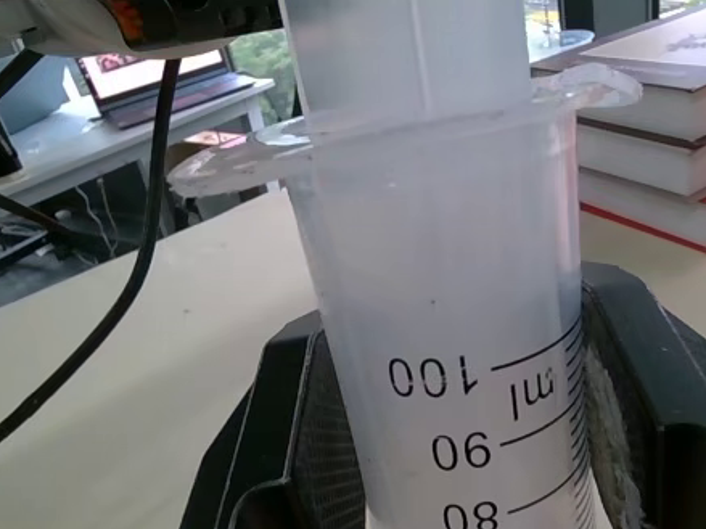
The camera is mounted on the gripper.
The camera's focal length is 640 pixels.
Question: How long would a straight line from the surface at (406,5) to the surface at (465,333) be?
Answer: 1.4 inches.

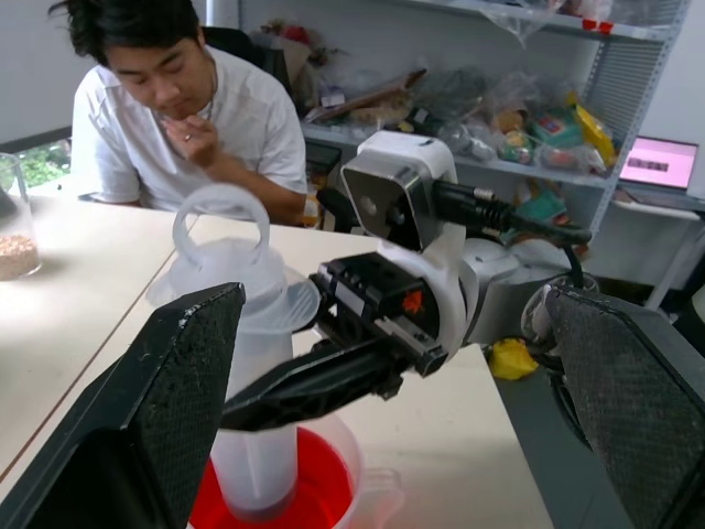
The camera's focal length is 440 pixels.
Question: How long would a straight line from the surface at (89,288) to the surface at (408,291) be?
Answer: 16.6 inches.

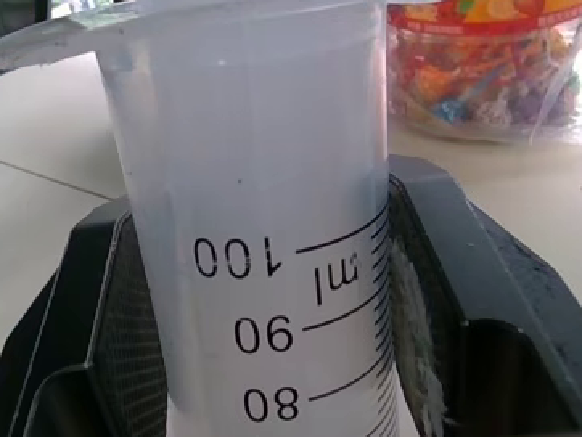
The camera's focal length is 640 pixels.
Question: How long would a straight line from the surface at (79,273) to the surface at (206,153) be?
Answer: 0.8 inches.

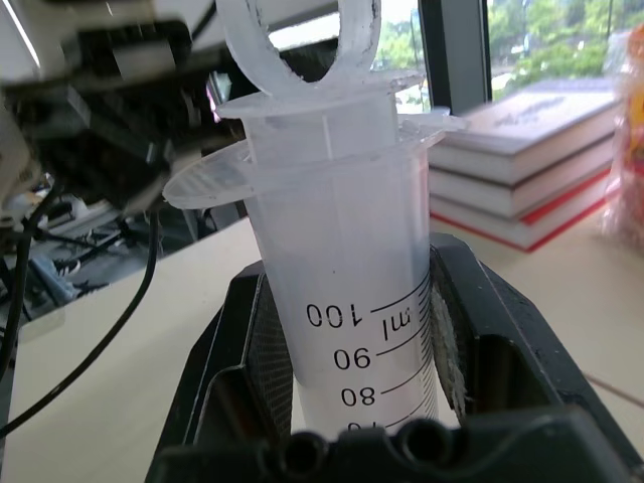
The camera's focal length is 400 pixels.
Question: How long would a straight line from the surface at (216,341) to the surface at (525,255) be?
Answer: 16.4 inches.

